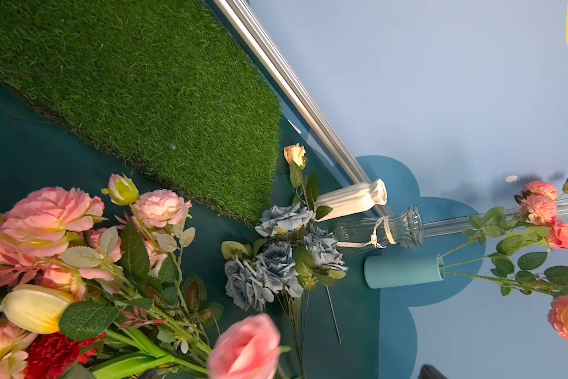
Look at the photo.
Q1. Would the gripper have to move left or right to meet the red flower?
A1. left

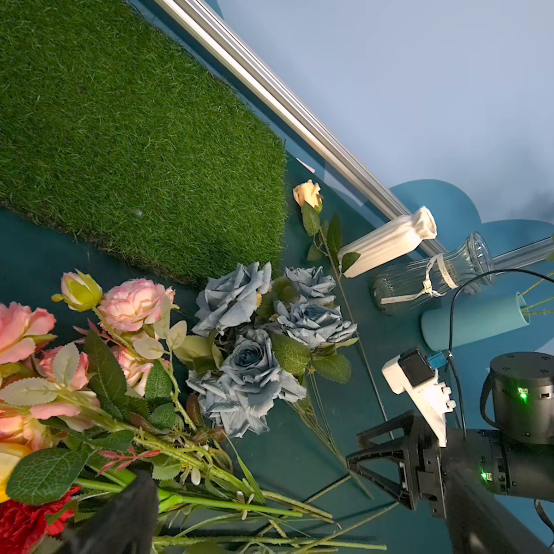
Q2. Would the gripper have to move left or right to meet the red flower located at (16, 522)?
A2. left

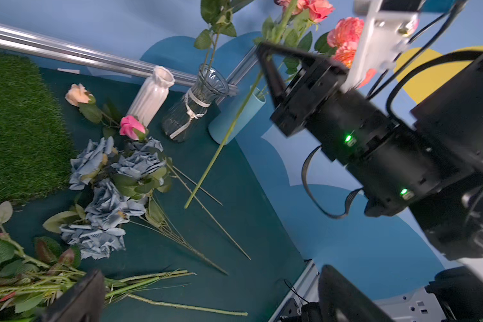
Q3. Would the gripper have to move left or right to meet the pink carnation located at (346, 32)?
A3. right

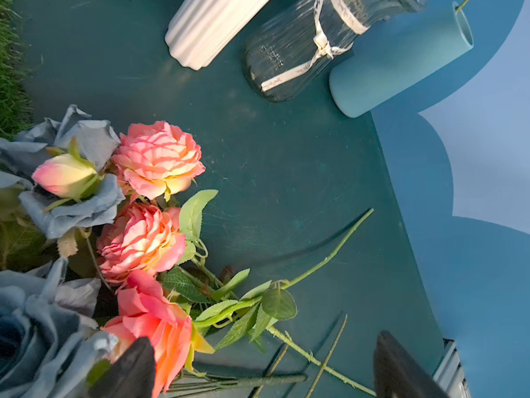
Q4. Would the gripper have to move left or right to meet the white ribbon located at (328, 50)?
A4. right

